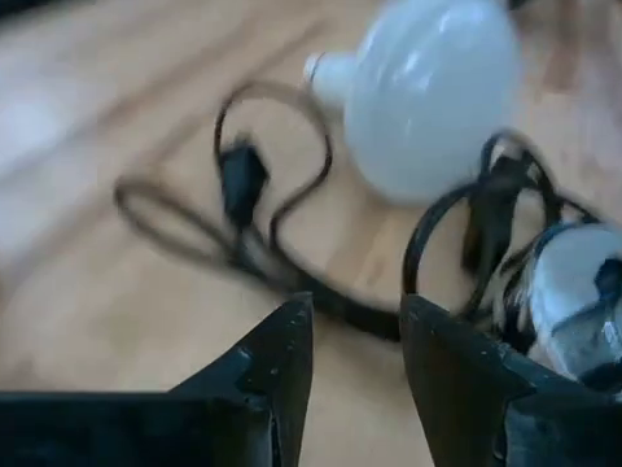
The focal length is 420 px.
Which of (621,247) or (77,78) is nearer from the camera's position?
(621,247)

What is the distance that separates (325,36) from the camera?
35.2cm

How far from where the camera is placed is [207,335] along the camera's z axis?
6.03 inches

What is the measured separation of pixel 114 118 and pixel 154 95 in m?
0.034

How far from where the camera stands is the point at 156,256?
0.176m

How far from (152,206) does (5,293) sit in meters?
0.067

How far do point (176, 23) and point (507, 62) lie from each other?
27.8 cm

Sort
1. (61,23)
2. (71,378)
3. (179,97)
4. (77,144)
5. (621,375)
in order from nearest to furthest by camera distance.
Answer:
(621,375) < (71,378) < (77,144) < (179,97) < (61,23)

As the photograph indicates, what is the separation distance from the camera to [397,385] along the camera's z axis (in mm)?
145

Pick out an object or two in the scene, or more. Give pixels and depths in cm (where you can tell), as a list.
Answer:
- cord (277,247)
- bulb (432,96): 17.3 cm

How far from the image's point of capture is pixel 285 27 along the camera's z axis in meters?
0.359

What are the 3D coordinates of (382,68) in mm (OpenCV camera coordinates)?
(28, -65, 166)

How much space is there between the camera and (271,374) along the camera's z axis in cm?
6.3

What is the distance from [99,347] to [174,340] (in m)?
0.026

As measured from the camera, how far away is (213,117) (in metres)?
0.254

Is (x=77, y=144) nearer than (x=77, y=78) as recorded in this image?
Yes

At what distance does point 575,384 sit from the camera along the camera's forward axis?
2.38 inches

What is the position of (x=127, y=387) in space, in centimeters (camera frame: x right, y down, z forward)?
(-6.1, 5.1, 13.7)
